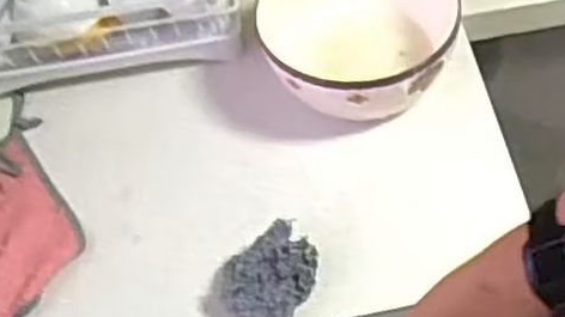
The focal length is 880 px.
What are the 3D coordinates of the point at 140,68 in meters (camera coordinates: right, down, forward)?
(-0.151, -0.097, 0.975)

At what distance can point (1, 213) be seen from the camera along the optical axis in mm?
880

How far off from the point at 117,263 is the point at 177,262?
2.16 inches

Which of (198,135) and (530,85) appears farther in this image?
(530,85)

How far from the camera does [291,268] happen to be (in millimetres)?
742

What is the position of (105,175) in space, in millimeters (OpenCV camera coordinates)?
(-171, 16, 896)

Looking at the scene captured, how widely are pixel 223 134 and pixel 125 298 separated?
0.632ft

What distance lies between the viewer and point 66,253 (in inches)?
33.19

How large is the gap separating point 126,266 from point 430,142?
1.028 feet

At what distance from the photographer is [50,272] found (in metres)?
0.83

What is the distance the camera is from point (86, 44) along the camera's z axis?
947mm

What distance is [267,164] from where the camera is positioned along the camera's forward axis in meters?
0.88

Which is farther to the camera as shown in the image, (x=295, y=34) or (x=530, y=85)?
(x=530, y=85)

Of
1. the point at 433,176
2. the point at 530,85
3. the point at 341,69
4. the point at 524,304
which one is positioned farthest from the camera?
the point at 530,85

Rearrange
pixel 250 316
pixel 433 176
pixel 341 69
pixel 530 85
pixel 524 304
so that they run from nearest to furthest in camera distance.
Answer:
pixel 524 304
pixel 250 316
pixel 433 176
pixel 341 69
pixel 530 85

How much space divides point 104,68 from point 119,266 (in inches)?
9.51

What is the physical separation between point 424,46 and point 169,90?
0.898 feet

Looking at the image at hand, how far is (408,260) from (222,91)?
0.28m

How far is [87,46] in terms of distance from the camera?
947 millimetres

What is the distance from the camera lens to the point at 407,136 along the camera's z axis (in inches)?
34.90

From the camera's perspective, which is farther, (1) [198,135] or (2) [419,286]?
(1) [198,135]

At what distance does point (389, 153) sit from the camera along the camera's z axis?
2.883ft

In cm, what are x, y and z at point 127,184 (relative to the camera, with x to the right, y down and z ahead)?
(-14.8, 2.5, 88.3)
